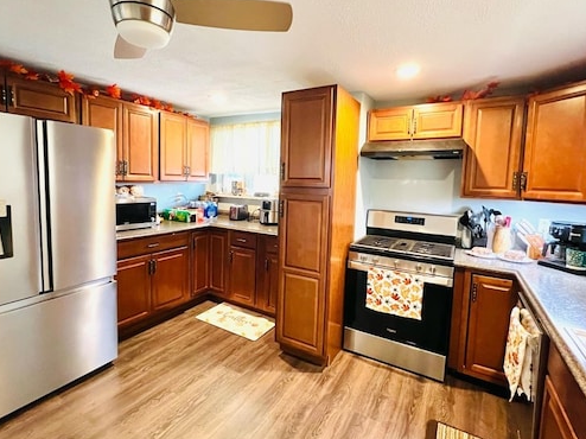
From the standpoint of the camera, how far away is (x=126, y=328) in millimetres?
2755

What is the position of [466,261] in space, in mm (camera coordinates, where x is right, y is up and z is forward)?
(1239, -295, 2363)

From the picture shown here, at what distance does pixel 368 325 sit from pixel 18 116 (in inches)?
110

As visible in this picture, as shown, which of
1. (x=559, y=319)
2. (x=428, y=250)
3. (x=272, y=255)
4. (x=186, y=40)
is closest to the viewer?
(x=559, y=319)

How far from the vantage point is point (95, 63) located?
6.96 ft

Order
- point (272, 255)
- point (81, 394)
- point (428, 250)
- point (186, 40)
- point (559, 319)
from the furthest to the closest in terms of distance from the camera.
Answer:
point (272, 255) > point (428, 250) > point (81, 394) > point (186, 40) > point (559, 319)

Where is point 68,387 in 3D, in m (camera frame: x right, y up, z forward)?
(-1.55, -1.15, 2.12)

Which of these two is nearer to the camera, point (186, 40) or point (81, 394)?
point (186, 40)

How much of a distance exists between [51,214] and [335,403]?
2.19 m

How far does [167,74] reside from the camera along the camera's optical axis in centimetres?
236

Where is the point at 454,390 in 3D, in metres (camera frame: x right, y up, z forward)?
(1.13, -1.20, 2.36)

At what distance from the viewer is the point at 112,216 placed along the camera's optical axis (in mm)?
2225

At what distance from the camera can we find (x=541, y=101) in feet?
7.32

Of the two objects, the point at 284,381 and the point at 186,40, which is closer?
the point at 186,40

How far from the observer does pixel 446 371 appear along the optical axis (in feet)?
8.26

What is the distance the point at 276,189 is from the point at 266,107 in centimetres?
96

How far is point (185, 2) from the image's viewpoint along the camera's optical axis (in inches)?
41.7

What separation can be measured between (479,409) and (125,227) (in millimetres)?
3084

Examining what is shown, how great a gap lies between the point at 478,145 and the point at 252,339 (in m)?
2.48

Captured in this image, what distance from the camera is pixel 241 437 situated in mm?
1847

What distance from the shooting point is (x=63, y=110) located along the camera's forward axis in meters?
2.36

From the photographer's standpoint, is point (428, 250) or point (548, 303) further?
point (428, 250)

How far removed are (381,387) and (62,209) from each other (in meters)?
2.49
